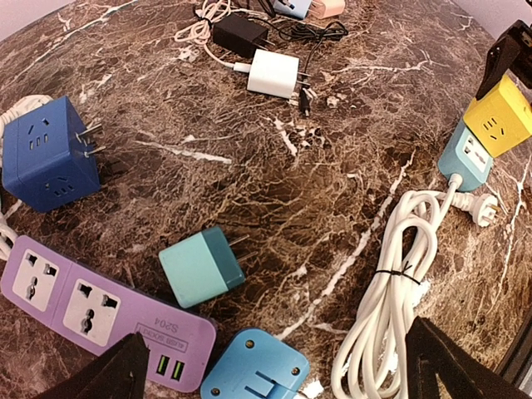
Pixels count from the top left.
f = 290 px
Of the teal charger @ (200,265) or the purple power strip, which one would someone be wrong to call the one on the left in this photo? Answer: the teal charger
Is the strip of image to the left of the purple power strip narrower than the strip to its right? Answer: yes
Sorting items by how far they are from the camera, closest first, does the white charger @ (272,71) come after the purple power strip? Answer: yes
